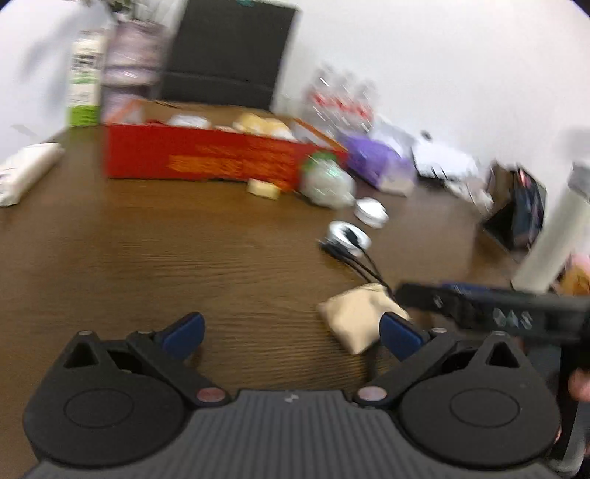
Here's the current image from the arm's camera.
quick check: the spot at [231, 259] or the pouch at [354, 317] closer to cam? The pouch at [354, 317]
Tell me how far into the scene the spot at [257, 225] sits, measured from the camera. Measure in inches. ~10.8 inches
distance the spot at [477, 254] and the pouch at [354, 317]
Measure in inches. ~13.3 inches
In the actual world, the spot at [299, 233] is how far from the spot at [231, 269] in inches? ~3.7 inches
